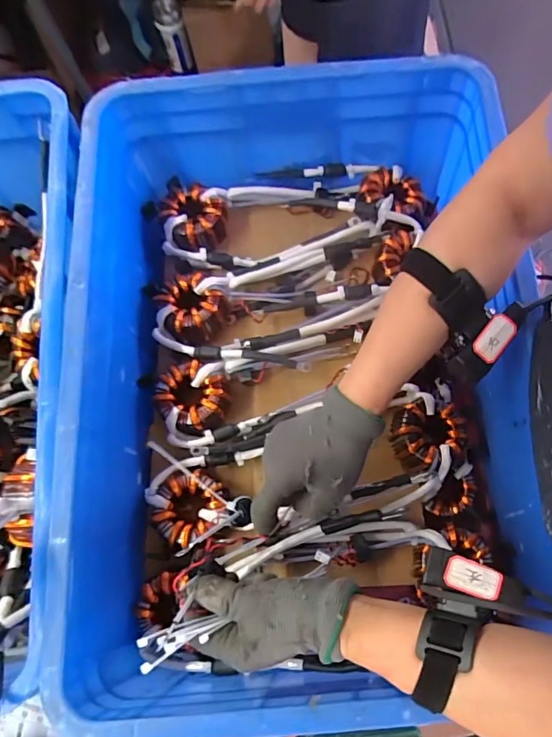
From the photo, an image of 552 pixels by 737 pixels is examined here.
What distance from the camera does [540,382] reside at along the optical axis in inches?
12.32

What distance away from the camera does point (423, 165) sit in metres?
0.63

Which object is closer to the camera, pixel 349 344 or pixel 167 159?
pixel 349 344

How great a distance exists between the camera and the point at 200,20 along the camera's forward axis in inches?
65.67

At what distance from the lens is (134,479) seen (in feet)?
1.64

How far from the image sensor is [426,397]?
1.552ft

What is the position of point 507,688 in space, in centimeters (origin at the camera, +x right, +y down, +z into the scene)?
(13.7, 19.0, 23.2)

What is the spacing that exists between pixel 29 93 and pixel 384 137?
1.290ft

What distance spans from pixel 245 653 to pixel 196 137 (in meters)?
0.56

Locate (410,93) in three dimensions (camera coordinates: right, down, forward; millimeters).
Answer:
(158, -299, 568)

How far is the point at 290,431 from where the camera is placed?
1.275 ft

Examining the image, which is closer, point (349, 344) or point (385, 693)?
point (385, 693)

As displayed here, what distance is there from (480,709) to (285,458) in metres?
0.21

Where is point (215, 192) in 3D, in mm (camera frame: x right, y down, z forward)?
(-66, -202, 620)

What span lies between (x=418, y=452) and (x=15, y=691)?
391mm

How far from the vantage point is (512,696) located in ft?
0.75

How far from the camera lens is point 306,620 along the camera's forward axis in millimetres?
306

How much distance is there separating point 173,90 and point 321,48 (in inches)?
29.70

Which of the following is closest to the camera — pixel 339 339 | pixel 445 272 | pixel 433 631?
pixel 433 631

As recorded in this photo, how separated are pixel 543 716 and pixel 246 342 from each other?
43.3 centimetres

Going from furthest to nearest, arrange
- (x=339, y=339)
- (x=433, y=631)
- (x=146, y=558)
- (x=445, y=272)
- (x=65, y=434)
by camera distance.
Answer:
(x=339, y=339) → (x=146, y=558) → (x=65, y=434) → (x=445, y=272) → (x=433, y=631)

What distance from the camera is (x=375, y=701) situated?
0.29 metres

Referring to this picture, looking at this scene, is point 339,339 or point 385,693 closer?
point 385,693
